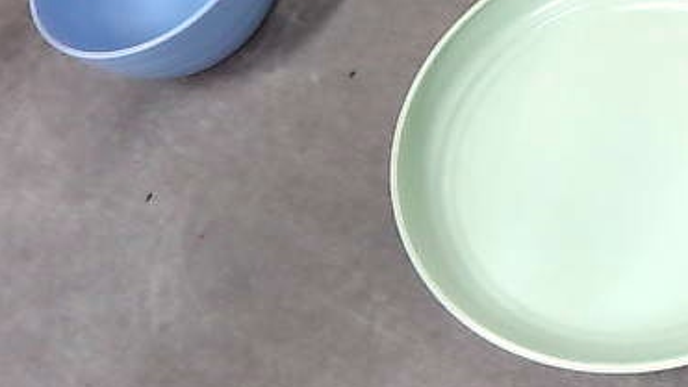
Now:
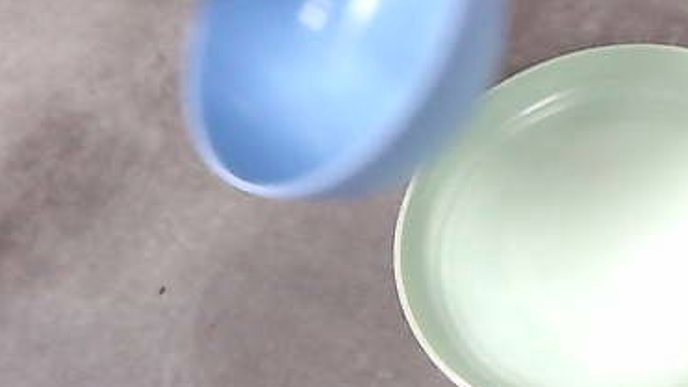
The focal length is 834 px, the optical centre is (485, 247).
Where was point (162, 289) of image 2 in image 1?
[149, 196]
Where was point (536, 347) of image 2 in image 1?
[542, 274]
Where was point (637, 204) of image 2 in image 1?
[659, 119]
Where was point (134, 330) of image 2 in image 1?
[120, 239]
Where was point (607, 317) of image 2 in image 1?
[620, 244]
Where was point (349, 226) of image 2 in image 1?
[346, 134]
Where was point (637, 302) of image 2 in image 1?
[653, 229]
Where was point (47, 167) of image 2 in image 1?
[30, 59]
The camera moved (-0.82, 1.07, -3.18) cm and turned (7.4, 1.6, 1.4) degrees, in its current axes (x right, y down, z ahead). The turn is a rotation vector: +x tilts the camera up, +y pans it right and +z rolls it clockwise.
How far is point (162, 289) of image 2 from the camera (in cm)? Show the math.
Match in image 1: (149, 196)
Lens distortion: small
Corrected for the turn = (149, 196) rotated by (-7.4, -1.6, -1.4) degrees = (121, 313)
Parallax in x = 121 - 162 = -41 px
Pixels from centre = 121 - 485 = -364 px
Depth = (focal length * move right - pixels from centre * move ahead) / parallax = (834 * (-0.82) - (-364) * (-3.18)) / (-41) = (-683.88 - 1157.52) / (-41) = -1841.4 / (-41) = 44.9 cm
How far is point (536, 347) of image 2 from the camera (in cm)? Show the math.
Match in image 1: (542, 274)
Lens distortion: small
Corrected for the turn = (542, 274) rotated by (-7.4, -1.6, -1.4) degrees = (521, 382)
Parallax in y = 382 - 347 = 35 px
Pixels from centre = 382 - 247 = 135 px
Depth = (focal length * move down - pixels from centre * move ahead) / parallax = (834 * 1.07 - 135 * (-3.18)) / 35 = (892.38 - (-429.3)) / 35 = 1321.68 / 35 = 37.8 cm
